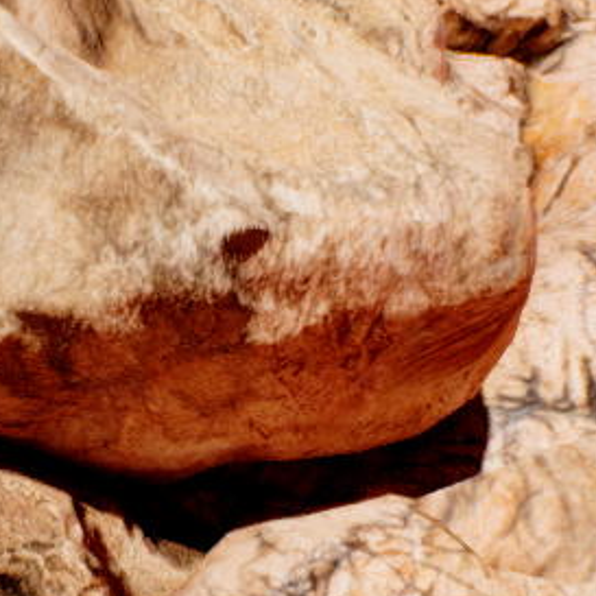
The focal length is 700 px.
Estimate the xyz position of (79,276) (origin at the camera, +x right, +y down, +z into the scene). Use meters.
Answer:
(-1.74, -0.16, 5.41)

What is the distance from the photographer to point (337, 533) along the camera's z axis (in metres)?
7.93

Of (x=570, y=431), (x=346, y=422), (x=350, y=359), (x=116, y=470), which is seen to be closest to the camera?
(x=350, y=359)

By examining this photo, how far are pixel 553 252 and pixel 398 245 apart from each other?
25.3 ft

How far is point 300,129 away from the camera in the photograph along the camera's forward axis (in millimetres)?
6666

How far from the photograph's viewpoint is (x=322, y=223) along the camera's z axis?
18.2ft

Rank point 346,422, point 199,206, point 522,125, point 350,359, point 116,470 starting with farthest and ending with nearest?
point 522,125, point 116,470, point 346,422, point 350,359, point 199,206

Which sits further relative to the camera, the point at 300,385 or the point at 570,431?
the point at 570,431

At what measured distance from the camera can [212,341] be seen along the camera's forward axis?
5.79 meters

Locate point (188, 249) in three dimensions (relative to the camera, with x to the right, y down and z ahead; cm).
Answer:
(-85, -35, 532)

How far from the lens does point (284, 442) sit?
7.98m

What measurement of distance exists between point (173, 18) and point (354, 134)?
269 centimetres

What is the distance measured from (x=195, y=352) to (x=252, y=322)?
0.62 m

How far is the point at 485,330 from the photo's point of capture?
22.6ft

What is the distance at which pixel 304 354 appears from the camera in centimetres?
616

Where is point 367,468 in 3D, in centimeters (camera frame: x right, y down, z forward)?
(95, 245, 988)

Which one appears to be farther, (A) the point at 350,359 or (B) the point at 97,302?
(A) the point at 350,359

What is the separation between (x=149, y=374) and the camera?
6381 mm

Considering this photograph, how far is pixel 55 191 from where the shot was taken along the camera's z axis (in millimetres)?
5416

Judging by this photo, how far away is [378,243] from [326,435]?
121 inches

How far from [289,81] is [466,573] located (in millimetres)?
5698

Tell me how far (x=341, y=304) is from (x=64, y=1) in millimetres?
4062

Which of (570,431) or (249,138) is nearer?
(249,138)
